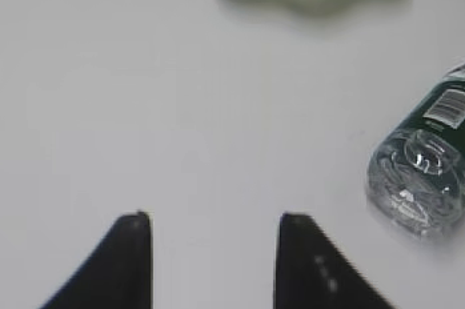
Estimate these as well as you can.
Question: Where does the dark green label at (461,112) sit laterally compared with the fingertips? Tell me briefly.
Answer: About 15.0 centimeters to the right.

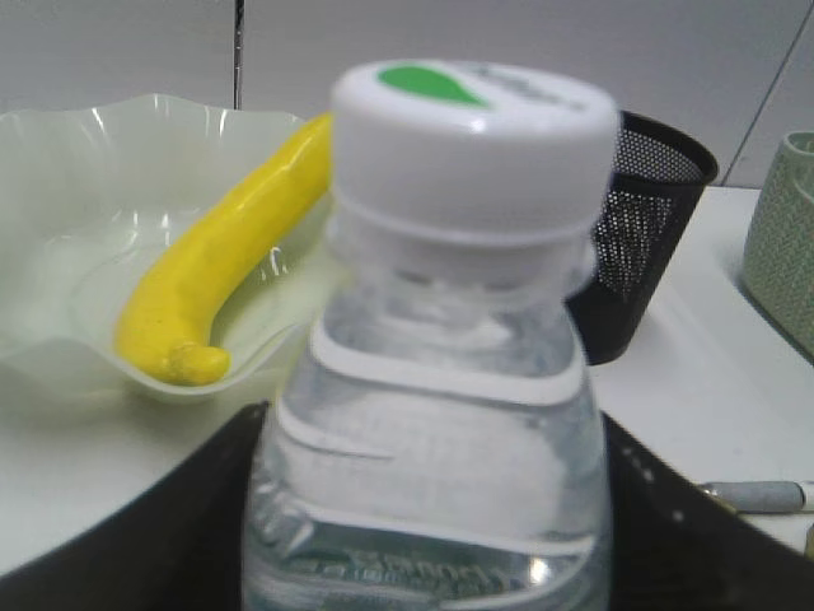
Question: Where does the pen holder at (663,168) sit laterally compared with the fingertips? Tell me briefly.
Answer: About 11.7 centimeters to the right.

